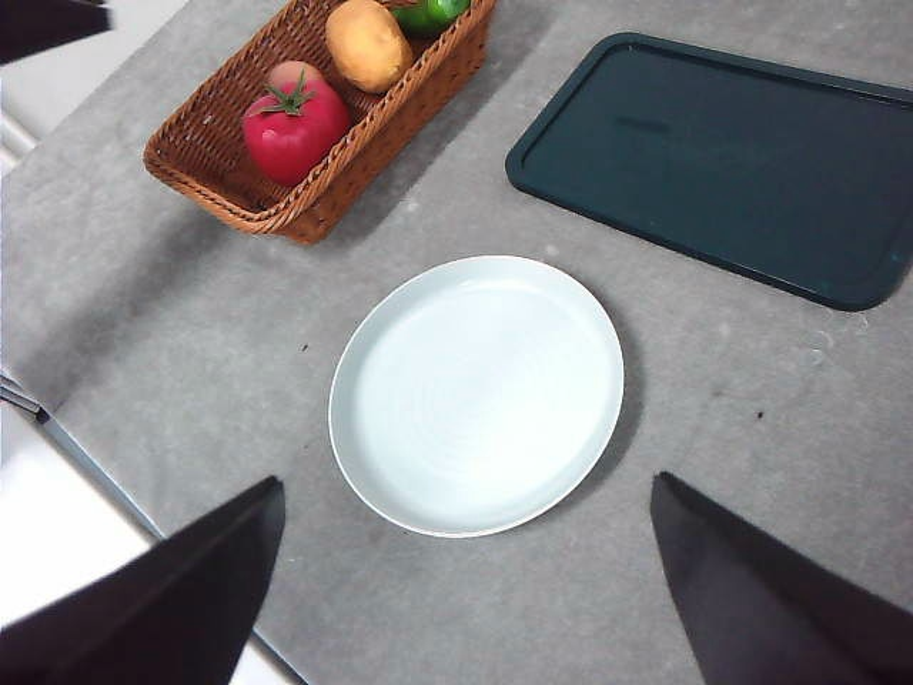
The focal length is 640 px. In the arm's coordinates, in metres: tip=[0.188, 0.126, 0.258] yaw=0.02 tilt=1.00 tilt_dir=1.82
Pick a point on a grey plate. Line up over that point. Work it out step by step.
Grey plate: pixel (480, 393)
Where the gripper would land: (626, 664)
Gap right in the image ≈ -0.068 m
Gap up in the image ≈ 0.150 m
Image right, in the arm's axes = (cos(yaw), sin(yaw)) = (cos(0.02), sin(0.02)) = (1.000, 0.020)
Image up, in the arm's axes = (-sin(yaw), cos(yaw)) = (-0.020, 1.000)
Move = gap right * image right + gap up * image up = -0.068 * (1.000, 0.020) + 0.150 * (-0.020, 1.000) = (-0.071, 0.149) m
New position = tip + move = (0.188, 0.126) + (-0.071, 0.149) = (0.117, 0.275) m
Length of the move = sqrt((-0.071)^2 + 0.149^2) = 0.165 m
Lined up to begin with (within 0.02 m)? 0.165 >= 0.02, so no
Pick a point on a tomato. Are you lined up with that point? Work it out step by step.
Tomato: pixel (294, 123)
Where the gripper would land: (626, 664)
Gap right in the image ≈ -0.184 m
Gap up in the image ≈ 0.353 m
Image right, in the arm's axes = (cos(yaw), sin(yaw)) = (cos(0.02), sin(0.02)) = (1.000, 0.020)
Image up, in the arm's axes = (-sin(yaw), cos(yaw)) = (-0.020, 1.000)
Move = gap right * image right + gap up * image up = -0.184 * (1.000, 0.020) + 0.353 * (-0.020, 1.000) = (-0.191, 0.349) m
New position = tip + move = (0.188, 0.126) + (-0.191, 0.349) = (-0.003, 0.475) m
Length of the move = sqrt((-0.191)^2 + 0.349^2) = 0.398 m
Lined up (within 0.02 m)? 0.398 >= 0.02, so no
